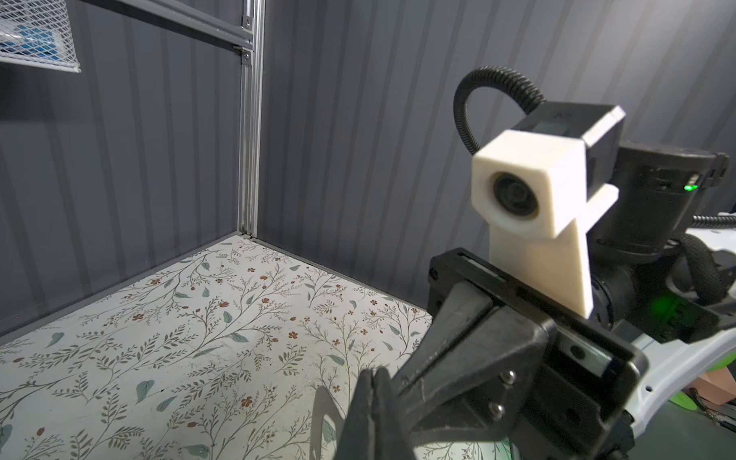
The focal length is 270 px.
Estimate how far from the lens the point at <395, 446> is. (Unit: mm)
63mm

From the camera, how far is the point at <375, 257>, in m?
0.723m

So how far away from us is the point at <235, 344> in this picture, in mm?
457mm

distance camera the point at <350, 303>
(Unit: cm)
60.8cm

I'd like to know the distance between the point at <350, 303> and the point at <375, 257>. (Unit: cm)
15.5cm

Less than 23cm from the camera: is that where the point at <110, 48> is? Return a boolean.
false

